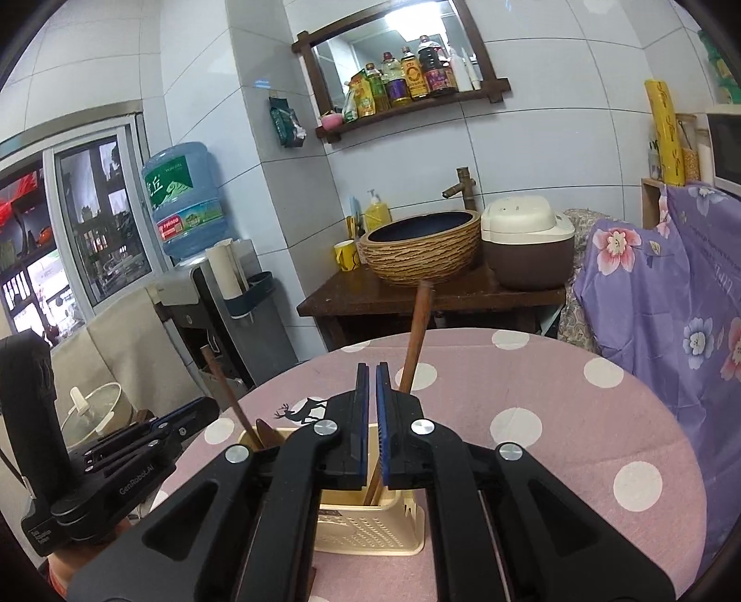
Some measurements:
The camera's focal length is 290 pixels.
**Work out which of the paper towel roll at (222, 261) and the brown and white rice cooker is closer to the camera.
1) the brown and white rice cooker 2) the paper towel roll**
1

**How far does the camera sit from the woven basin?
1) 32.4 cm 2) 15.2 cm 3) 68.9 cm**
3

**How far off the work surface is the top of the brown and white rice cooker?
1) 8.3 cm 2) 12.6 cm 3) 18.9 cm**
3

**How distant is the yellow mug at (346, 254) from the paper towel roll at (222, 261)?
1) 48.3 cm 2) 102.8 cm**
1

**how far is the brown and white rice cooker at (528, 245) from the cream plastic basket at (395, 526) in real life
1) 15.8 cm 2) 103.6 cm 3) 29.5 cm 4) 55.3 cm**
4

